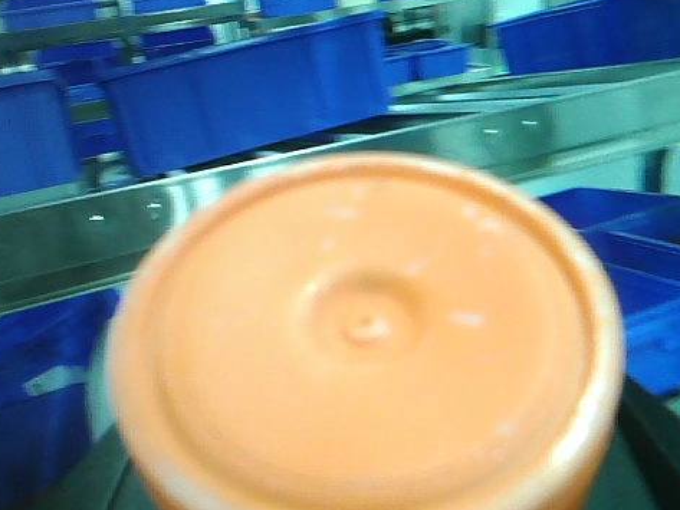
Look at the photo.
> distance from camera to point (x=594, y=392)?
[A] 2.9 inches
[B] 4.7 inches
A
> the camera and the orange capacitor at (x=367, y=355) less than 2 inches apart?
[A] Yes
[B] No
B
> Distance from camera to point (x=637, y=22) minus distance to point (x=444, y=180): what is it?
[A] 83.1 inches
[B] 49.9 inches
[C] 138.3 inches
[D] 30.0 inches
B
